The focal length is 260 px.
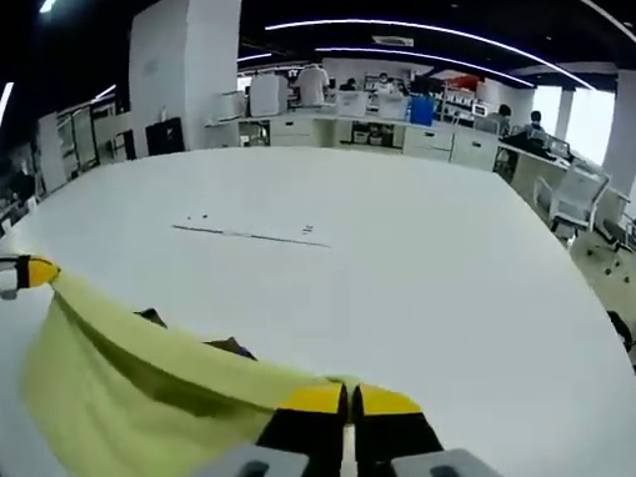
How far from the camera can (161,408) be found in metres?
0.145

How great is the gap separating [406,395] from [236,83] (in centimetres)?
346.7

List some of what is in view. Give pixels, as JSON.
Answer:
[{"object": "garment", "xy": [131, 386]}]

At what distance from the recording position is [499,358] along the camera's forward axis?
185 mm

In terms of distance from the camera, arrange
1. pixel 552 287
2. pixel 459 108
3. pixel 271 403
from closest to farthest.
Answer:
pixel 271 403 < pixel 552 287 < pixel 459 108

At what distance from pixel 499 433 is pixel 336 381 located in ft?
0.502

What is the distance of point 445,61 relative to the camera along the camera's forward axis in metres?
4.923

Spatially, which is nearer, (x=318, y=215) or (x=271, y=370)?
(x=271, y=370)

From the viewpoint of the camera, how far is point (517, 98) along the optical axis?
13.812ft

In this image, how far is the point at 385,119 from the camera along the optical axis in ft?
6.391

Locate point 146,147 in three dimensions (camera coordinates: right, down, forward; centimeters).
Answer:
(-191.9, -104.1, 236.3)

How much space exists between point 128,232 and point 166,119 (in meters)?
2.452

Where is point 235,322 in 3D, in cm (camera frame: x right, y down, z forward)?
(-8.3, 8.2, 24.3)

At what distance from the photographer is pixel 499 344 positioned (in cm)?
20.0

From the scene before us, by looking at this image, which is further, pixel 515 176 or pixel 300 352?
pixel 515 176

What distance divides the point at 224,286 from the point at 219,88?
3018mm

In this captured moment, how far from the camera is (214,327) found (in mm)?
236

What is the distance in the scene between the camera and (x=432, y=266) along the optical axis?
314mm
